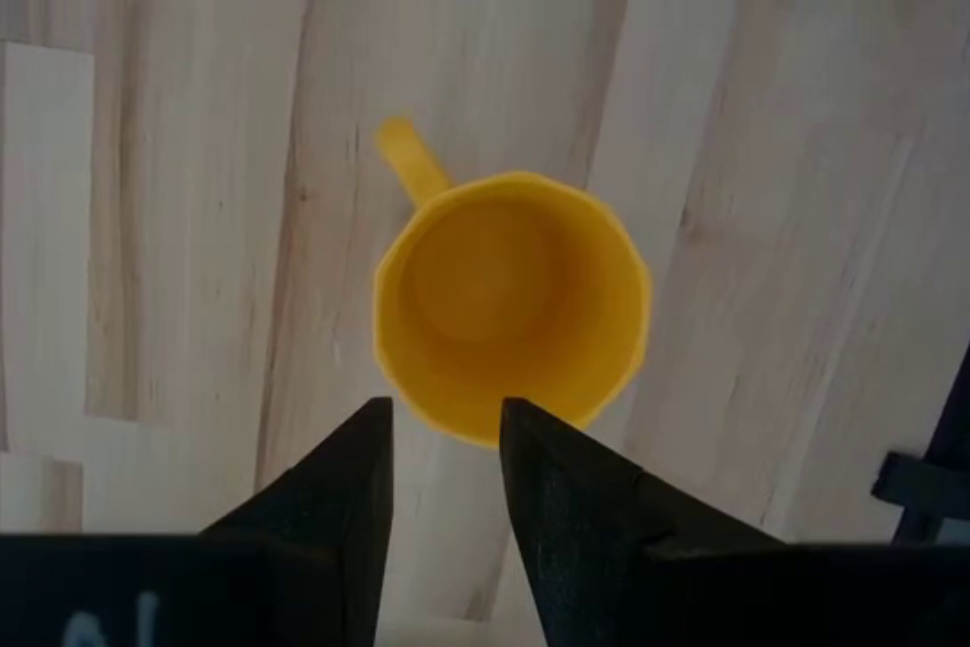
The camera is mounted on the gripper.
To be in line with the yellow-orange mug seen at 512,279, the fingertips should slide 41 millimetres to the right.
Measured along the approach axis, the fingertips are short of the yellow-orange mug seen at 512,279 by 169 millimetres.
